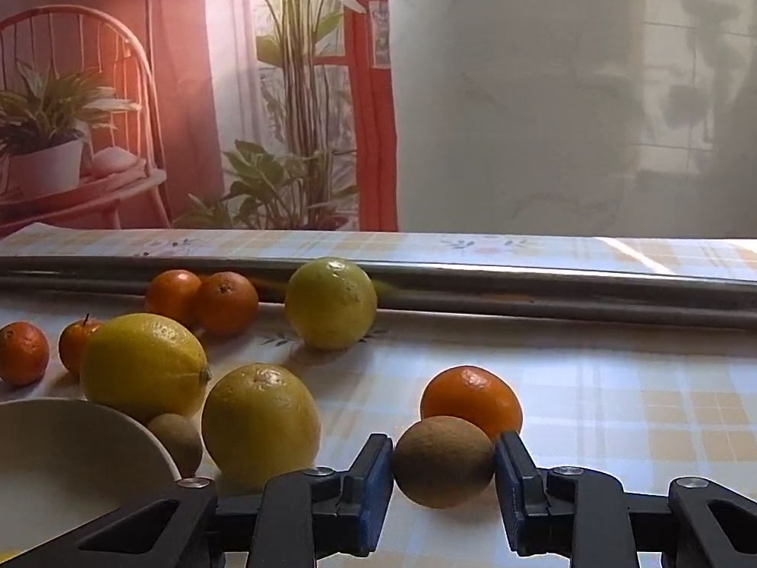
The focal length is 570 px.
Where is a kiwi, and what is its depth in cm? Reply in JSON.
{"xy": [441, 458], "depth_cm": 13.1}
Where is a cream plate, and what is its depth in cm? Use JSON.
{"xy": [11, 476], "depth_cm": 19.2}
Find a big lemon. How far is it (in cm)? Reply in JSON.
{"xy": [261, 420], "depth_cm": 19.2}
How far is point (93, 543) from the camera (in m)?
0.067
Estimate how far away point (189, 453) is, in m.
0.205
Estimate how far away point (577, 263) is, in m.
0.392
